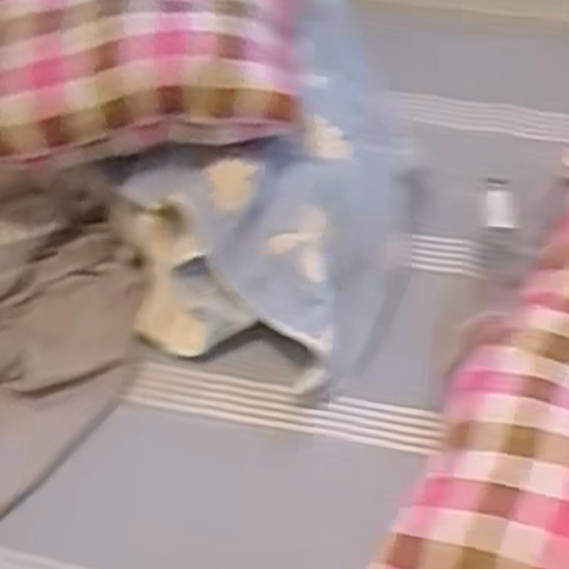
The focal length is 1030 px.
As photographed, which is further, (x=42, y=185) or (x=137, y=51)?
(x=42, y=185)

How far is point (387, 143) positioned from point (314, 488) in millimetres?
400

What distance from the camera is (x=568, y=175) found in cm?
115.4

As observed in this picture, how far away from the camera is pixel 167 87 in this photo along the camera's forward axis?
107.4cm

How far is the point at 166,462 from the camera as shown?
1.202 meters

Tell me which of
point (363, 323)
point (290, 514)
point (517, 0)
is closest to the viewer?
point (363, 323)

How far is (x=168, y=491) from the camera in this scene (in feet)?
3.926

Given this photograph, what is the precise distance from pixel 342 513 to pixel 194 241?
345mm

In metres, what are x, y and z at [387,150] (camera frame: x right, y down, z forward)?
(0.117, -0.150, 1.173)

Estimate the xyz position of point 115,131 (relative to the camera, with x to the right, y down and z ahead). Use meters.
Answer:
(-0.174, -0.157, 1.088)

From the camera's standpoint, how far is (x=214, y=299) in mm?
1105

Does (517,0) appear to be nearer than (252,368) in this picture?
No

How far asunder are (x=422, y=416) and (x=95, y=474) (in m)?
0.403

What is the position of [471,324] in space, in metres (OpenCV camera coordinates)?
(0.186, 0.040, 1.015)

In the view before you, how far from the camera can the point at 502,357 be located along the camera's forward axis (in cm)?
98.8

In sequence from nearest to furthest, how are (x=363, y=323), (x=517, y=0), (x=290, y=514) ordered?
(x=363, y=323) < (x=290, y=514) < (x=517, y=0)

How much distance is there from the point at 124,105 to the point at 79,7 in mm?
113

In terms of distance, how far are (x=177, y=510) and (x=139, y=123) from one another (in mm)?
440

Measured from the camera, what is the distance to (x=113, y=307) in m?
1.140

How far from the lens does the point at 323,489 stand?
115.5 centimetres

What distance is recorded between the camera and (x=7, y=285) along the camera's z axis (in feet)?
3.729

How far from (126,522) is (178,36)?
1.808ft
